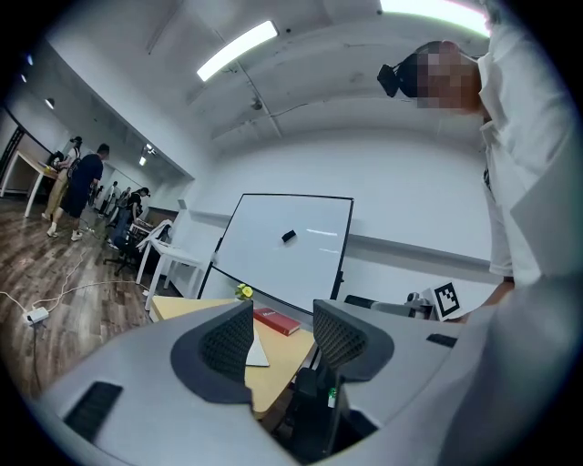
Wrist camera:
Is it the surface at x=261, y=133 or the surface at x=183, y=305 that's closer to the camera? Use a full sentence.
Answer:
Between the surface at x=183, y=305 and the surface at x=261, y=133, the nearer to the camera turns out to be the surface at x=183, y=305.
Is it the surface at x=340, y=199 or the surface at x=263, y=127 that's closer to the camera? Use a full sentence.
Answer:
Between the surface at x=263, y=127 and the surface at x=340, y=199, the nearer to the camera turns out to be the surface at x=340, y=199.
Is it the surface at x=176, y=207 or the surface at x=179, y=275 that's closer to the camera? Use a full sentence.
Answer:
Between the surface at x=179, y=275 and the surface at x=176, y=207, the nearer to the camera turns out to be the surface at x=179, y=275.
What's the spatial distance between the surface at x=212, y=220 and the surface at x=179, y=275? Use a full sentence.
Answer:
The surface at x=179, y=275 lies at a distance from the surface at x=212, y=220 of about 3.8 ft.
What's the camera depth reading for the surface at x=212, y=220? Use a full sentence.
Answer:
The z-distance from the camera to the surface at x=212, y=220 is 7.2 ft.
Calculate the distance from the surface at x=176, y=207 to the surface at x=340, y=199. Use a full sentence.
Answer:
The distance of the surface at x=176, y=207 from the surface at x=340, y=199 is about 12.8 ft.
